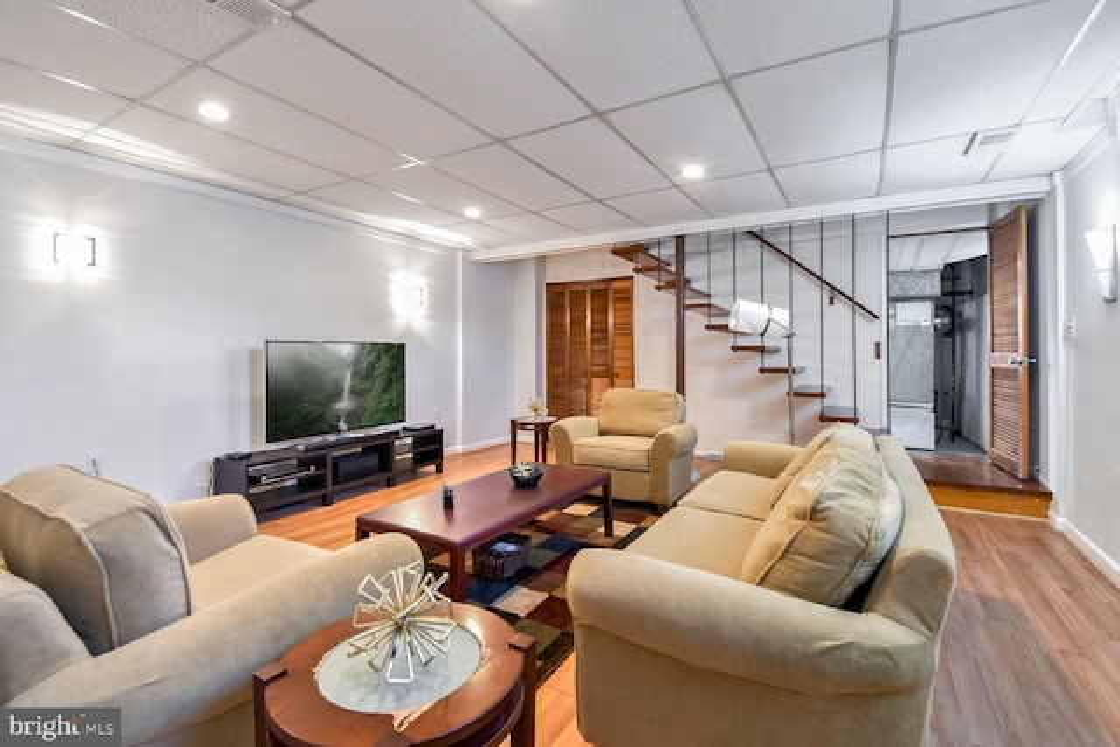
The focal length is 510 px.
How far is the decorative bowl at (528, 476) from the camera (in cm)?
300.6
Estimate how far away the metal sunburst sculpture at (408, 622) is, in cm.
116.1
